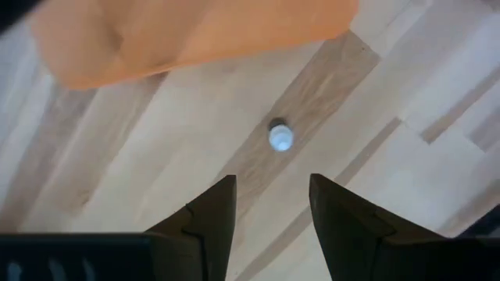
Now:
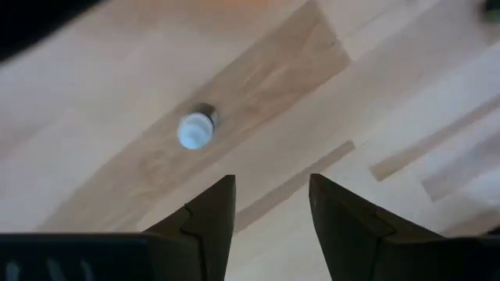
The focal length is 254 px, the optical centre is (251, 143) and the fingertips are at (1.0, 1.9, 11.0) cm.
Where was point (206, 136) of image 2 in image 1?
[292, 139]
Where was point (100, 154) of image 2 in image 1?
[211, 171]
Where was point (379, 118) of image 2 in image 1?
[415, 93]
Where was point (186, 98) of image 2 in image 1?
[265, 116]
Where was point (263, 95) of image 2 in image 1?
[319, 100]
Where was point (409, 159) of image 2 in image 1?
[452, 119]
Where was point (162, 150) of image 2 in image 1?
[255, 158]
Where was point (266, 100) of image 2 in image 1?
[322, 103]
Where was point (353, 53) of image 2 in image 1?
[381, 51]
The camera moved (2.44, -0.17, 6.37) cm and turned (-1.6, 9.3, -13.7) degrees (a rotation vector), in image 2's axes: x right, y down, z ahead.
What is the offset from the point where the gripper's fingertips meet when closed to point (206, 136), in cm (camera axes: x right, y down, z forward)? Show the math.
Same point in image 1: (292, 139)
Lens distortion: small
Without the rotation = (292, 139) rotated by (1.6, -9.3, 13.7) degrees = (251, 137)
Shift in x = 251 - 206 = 45 px
Pixels from centre = 251 - 251 = 0 px
Depth = (focal length * move right - pixels from centre * move ahead) / shift = (254 * 2.44 - 0 * 6.37) / 45 = (619.76 - 0) / 45 = 619.76 / 45 = 13.8 cm
Right of the camera = (x - centre x) * depth / focal length = (206 - 251) * 13.8 / 254 = -2.4 cm
Down from the camera = (y - centre y) * depth / focal length = (136 - 143) * 13.8 / 254 = -0.4 cm
From the fingertips = (right, down, depth) - fingertips = (-2.4, -0.4, 13.8) - (1.0, 1.9, 11.0) = (-3.4, -2.3, 2.8) cm
Is that point where the fingertips would close? no
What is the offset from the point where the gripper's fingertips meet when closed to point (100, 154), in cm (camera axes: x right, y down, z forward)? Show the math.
Same point in image 1: (211, 171)
Lens distortion: small
Without the rotation = (211, 171) rotated by (1.6, -9.3, 13.7) degrees = (163, 149)
Shift in x = 163 - 100 = 63 px
Pixels from centre = 163 - 251 = -88 px
Depth = (focal length * move right - pixels from centre * move ahead) / shift = (254 * 2.44 - (-88) * 6.37) / 63 = (619.76 - (-560.56)) / 63 = 1180.32 / 63 = 18.7 cm
Right of the camera: about -11.3 cm
Down from the camera: about 0.8 cm
From the fingertips = (right, down, depth) - fingertips = (-11.3, 0.8, 18.7) - (1.0, 1.9, 11.0) = (-12.3, -1.1, 7.7) cm
Is that point where the fingertips would close? no
